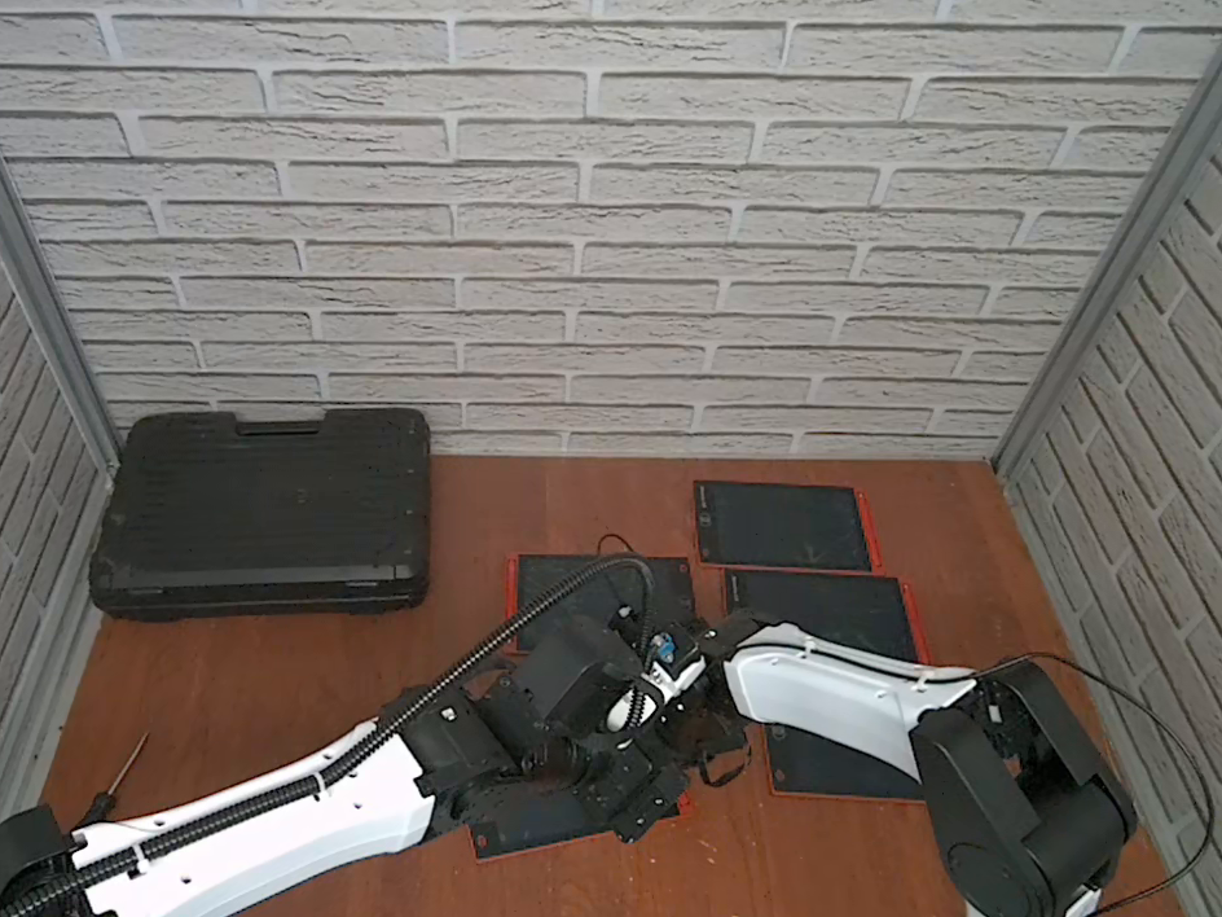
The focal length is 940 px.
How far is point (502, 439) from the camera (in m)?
1.255
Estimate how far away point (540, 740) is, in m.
0.574
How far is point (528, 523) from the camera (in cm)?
117.1
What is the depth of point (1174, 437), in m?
0.958
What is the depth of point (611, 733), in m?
0.684
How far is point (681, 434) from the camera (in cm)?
124.8
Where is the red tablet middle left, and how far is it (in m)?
(614, 619), 0.821 m
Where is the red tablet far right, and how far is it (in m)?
(786, 525), 1.161 m
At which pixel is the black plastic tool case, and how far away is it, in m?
(205, 513), 1.069 m
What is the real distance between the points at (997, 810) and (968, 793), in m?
0.020
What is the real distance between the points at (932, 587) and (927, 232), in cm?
40.2
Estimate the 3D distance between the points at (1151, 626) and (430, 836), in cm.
85.4
